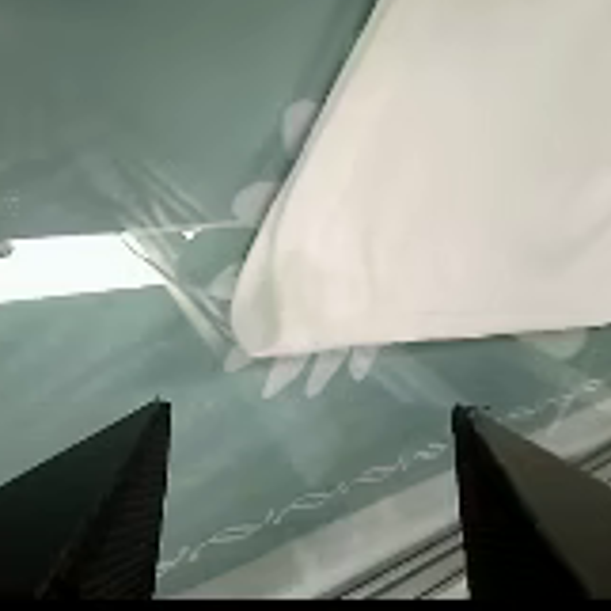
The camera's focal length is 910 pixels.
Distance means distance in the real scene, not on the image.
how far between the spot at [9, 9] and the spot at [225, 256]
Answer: 3.2 inches
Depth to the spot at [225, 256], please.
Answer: 8.5 inches
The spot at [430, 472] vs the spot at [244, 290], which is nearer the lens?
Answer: the spot at [244, 290]
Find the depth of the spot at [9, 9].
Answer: 5.9 inches
